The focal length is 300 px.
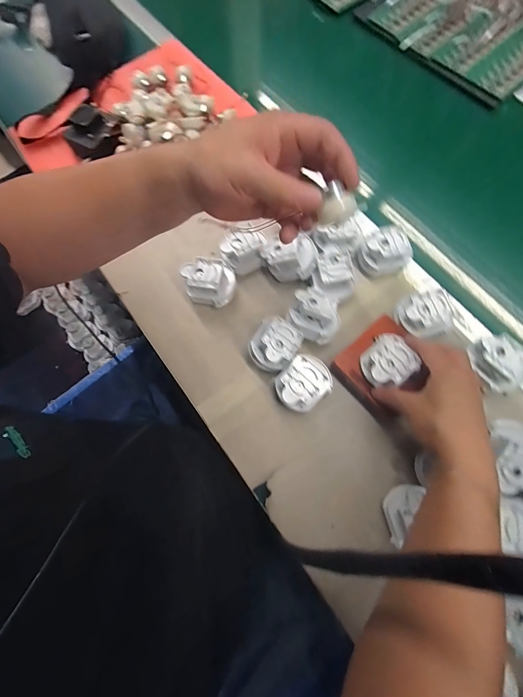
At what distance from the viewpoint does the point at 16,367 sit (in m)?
0.692

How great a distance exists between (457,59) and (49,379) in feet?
3.499

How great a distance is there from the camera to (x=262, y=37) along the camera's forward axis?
2.836ft

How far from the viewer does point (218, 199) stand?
0.251 m

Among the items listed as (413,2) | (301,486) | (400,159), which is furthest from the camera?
(400,159)

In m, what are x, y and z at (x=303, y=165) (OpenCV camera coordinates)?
(0.036, -0.160, 0.265)

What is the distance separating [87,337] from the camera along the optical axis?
2.313ft

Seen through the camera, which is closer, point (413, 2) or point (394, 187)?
point (413, 2)

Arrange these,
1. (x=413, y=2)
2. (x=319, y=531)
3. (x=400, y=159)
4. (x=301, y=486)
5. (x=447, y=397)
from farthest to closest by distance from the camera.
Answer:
(x=400, y=159)
(x=413, y=2)
(x=301, y=486)
(x=319, y=531)
(x=447, y=397)

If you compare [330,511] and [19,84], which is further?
[19,84]

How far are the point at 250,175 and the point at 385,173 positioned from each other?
2.892ft

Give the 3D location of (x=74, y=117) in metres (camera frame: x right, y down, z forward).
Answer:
(-0.302, -0.373, 0.489)

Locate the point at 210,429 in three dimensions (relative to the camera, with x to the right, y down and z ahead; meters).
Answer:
(-0.067, 0.106, 0.398)

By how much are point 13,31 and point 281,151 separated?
85.3 cm

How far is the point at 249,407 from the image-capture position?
1.338ft

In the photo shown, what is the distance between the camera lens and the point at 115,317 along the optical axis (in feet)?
2.380

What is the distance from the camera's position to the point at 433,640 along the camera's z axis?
0.208 metres

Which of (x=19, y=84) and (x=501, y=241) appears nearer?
(x=19, y=84)

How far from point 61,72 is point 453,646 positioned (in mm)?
956

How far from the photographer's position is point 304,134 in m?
0.225

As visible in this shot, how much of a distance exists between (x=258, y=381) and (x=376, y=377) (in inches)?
6.00

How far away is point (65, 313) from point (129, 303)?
1.196 feet

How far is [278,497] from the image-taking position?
1.168 feet
